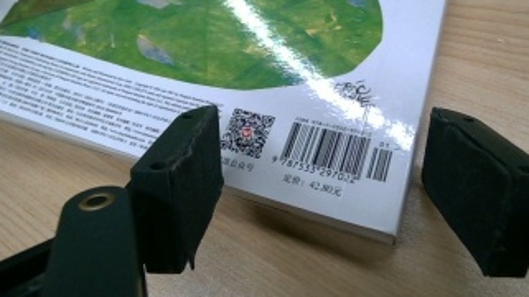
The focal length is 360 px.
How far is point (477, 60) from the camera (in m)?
0.13
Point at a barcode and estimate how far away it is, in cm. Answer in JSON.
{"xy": [325, 149], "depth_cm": 9.2}
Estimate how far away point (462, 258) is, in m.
0.10
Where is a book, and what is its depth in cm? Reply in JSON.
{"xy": [267, 20], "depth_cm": 11.8}
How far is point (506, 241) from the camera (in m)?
0.07
